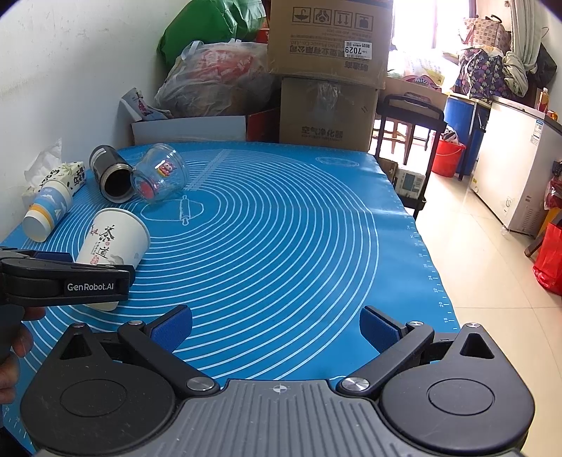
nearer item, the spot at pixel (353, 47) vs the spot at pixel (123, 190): the spot at pixel (123, 190)
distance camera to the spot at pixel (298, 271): 25 centimeters
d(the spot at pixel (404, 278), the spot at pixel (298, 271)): 11 centimeters
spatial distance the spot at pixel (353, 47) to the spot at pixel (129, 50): 62 centimeters
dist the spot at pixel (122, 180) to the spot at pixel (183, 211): 13 centimeters
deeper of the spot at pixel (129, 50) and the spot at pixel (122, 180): the spot at pixel (129, 50)
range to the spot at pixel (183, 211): 34 centimeters
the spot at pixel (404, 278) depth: 25 centimeters
